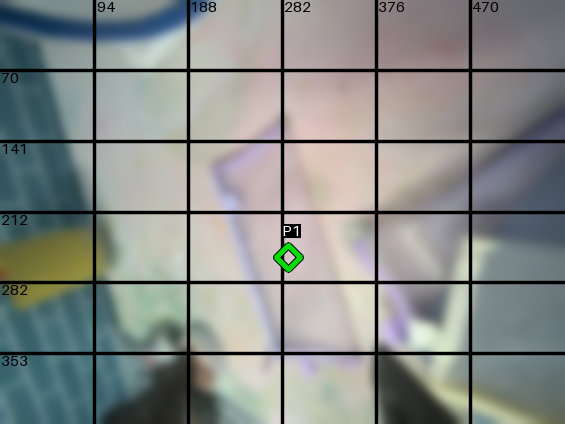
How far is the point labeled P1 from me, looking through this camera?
It's about 25.7 centimeters away.
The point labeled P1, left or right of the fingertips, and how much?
About 1.0 centimeters right.
